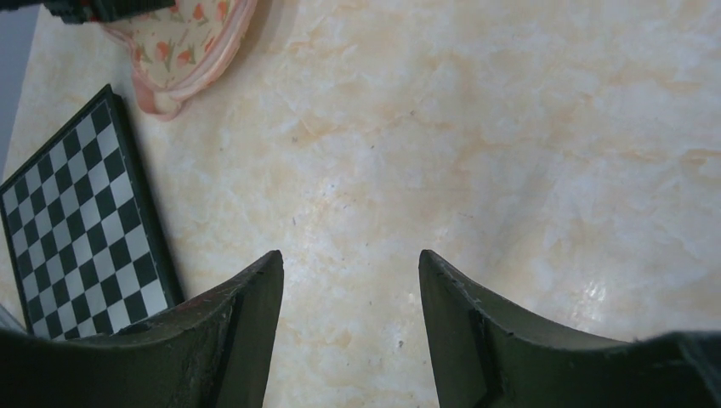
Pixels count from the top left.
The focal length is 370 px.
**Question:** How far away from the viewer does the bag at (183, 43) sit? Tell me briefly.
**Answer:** The bag at (183, 43) appears at a camera distance of 41.6 cm.

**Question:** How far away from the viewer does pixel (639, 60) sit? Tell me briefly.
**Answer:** Pixel (639, 60) appears at a camera distance of 26.0 cm.

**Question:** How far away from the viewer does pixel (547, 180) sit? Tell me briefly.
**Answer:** Pixel (547, 180) appears at a camera distance of 28.3 cm.

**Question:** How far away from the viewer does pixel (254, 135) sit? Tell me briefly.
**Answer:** Pixel (254, 135) appears at a camera distance of 40.0 cm.

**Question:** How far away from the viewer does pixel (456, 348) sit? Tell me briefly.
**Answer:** Pixel (456, 348) appears at a camera distance of 9.4 cm.

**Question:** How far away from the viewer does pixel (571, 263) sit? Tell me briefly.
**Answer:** Pixel (571, 263) appears at a camera distance of 27.5 cm.

